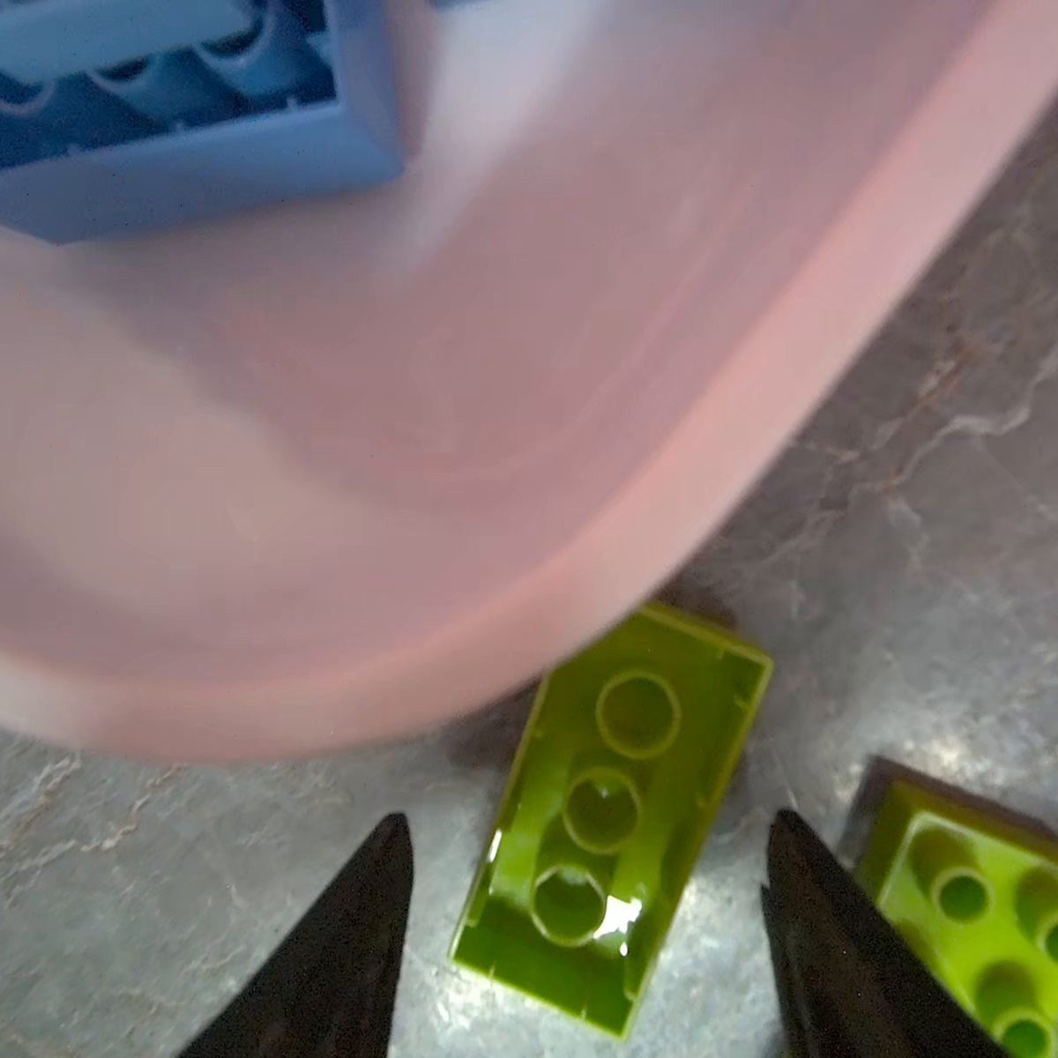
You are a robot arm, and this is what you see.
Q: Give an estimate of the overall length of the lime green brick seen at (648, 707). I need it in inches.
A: 2.6 inches
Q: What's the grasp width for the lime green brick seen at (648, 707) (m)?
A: 0.031 meters
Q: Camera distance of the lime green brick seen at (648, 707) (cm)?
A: 9.4 centimeters
